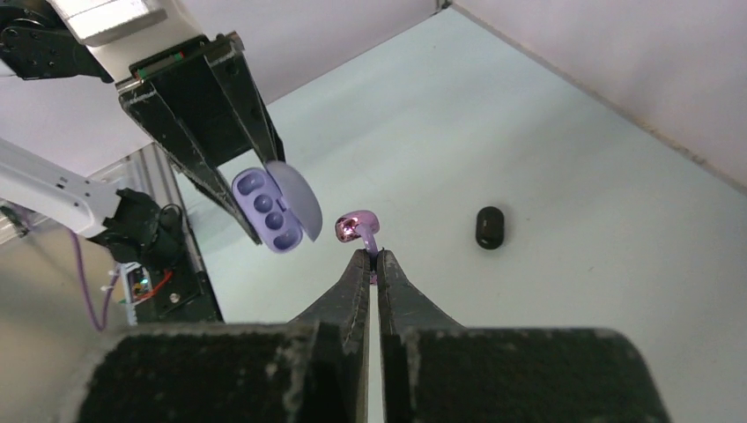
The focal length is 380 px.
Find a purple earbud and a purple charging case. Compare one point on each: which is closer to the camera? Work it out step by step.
Purple earbud: pixel (356, 225), depth ≈ 14.7 cm
Purple charging case: pixel (276, 198), depth ≈ 25.7 cm
Depths: 14.7 < 25.7
Closer: purple earbud
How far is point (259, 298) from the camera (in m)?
0.566
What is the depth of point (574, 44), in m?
0.647
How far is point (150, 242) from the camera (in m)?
0.547
